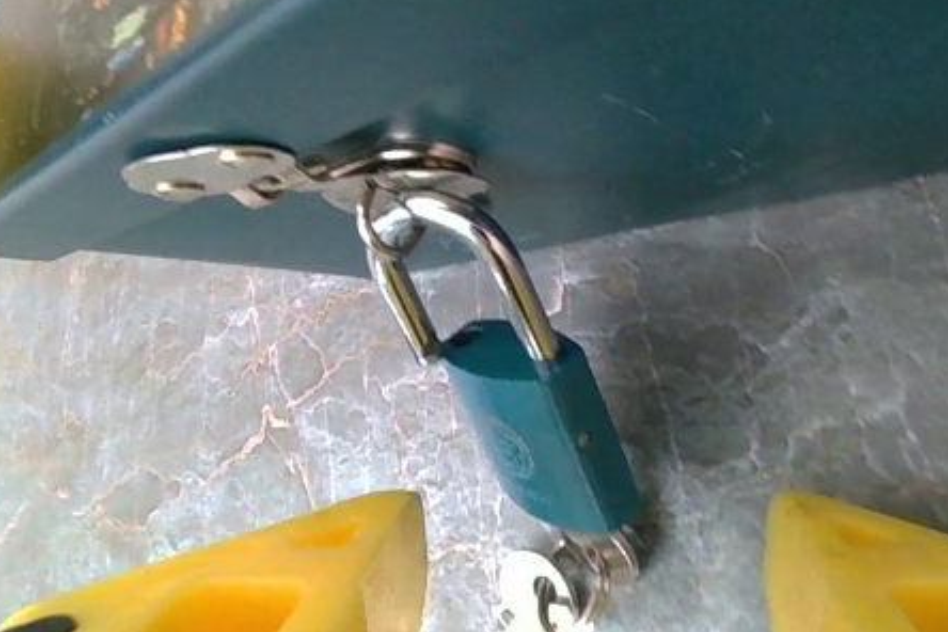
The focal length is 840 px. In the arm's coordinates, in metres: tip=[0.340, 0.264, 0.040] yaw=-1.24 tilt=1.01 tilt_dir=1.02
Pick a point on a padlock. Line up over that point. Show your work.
Padlock: at (534, 436)
Going straight down, the gripper lands at: (722, 516)
Error right in the picture: about -0.010 m
Error up in the picture: about 0.010 m
Picture right, in the arm's axes = (cos(yaw), sin(yaw)) = (cos(-1.24), sin(-1.24)) = (0.325, -0.946)
Picture up, in the arm's axes = (-sin(yaw), cos(yaw)) = (0.946, 0.325)
Move = error right * picture right + error up * picture up = -0.010 * (0.325, -0.946) + 0.010 * (0.946, 0.325) = (0.006, 0.013) m
Goal = tip + move = (0.340, 0.264) + (0.006, 0.013) = (0.346, 0.277) m
Distance to move = sqrt(0.006^2 + 0.013^2) = 0.014 m
Lined up before moving (within 0.02 m)? 0.014 < 0.02, so yes
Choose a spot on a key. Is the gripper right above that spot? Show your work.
Key: at (534, 594)
Going straight down, the gripper lands at: (722, 516)
Error right in the picture: about -0.030 m
Error up in the picture: about -0.012 m
Picture right, in the arm's axes = (cos(yaw), sin(yaw)) = (cos(-1.24), sin(-1.24)) = (0.325, -0.946)
Picture up, in the arm's axes = (-sin(yaw), cos(yaw)) = (0.946, 0.325)
Move = error right * picture right + error up * picture up = -0.030 * (0.325, -0.946) + (-0.012) * (0.946, 0.325) = (-0.021, 0.024) m
Goal = tip + move = (0.340, 0.264) + (-0.021, 0.024) = (0.319, 0.288) m
Distance to move = sqrt((-0.021)^2 + 0.024^2) = 0.032 m
Lined up (within 0.02 m)? 0.032 >= 0.02, so no
